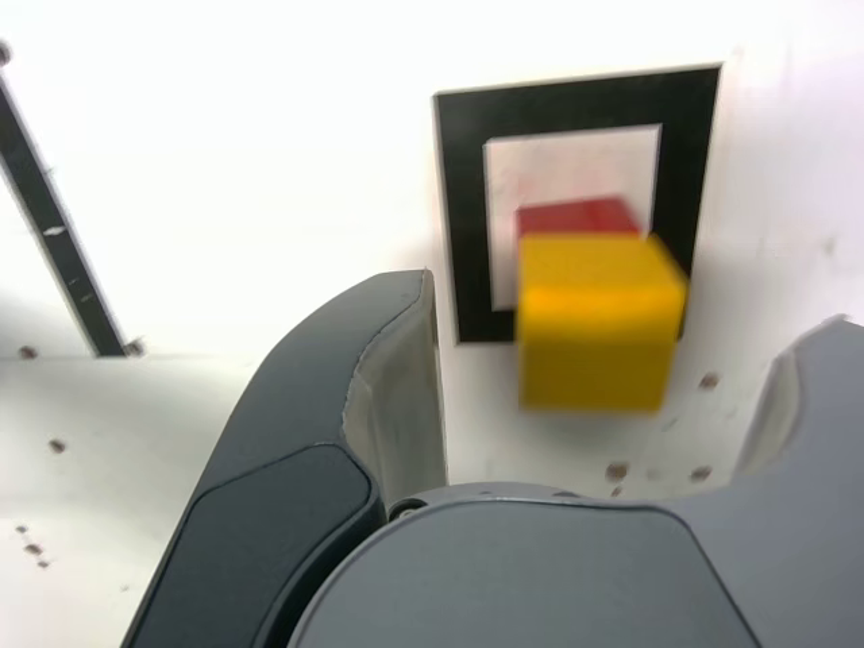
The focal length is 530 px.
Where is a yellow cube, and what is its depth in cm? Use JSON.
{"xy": [601, 296], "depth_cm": 13.5}
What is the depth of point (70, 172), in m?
0.224
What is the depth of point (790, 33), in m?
0.167
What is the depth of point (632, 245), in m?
0.155
